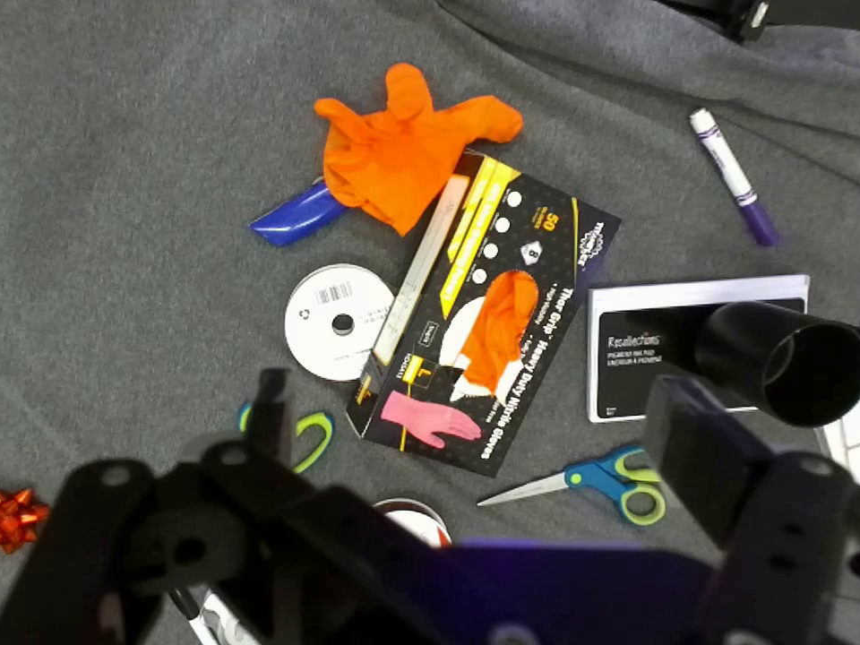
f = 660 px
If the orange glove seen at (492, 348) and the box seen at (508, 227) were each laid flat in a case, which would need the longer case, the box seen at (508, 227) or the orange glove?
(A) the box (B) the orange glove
A
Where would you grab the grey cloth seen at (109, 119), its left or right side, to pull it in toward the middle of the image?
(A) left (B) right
B
